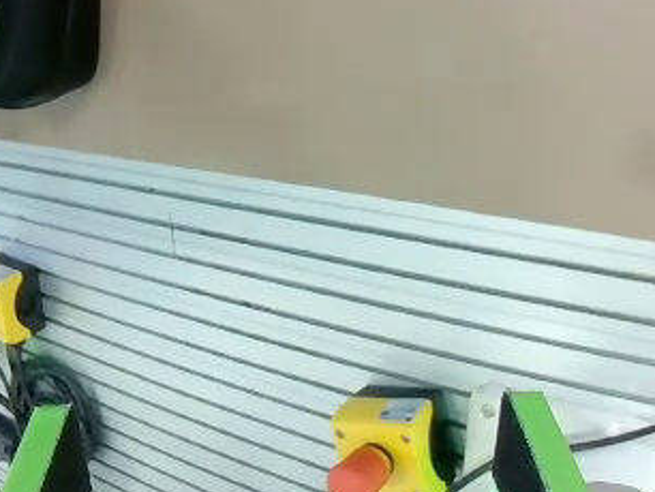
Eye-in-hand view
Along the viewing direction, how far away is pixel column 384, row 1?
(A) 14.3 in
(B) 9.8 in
(A)

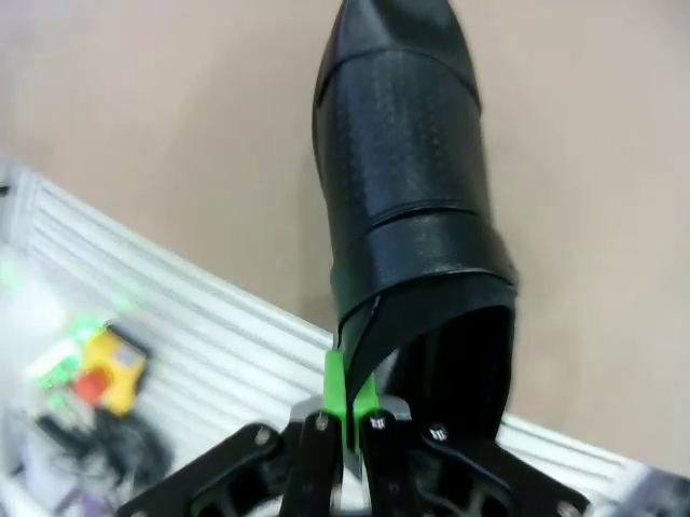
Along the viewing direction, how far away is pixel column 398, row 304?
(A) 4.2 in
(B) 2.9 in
(A)

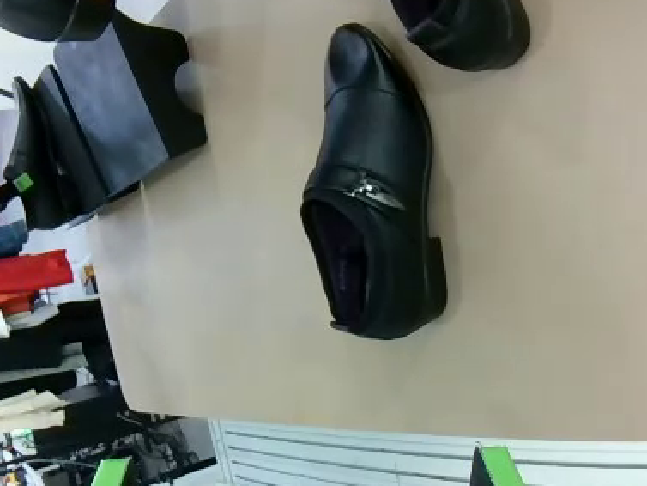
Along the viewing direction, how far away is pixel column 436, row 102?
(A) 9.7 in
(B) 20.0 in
(B)

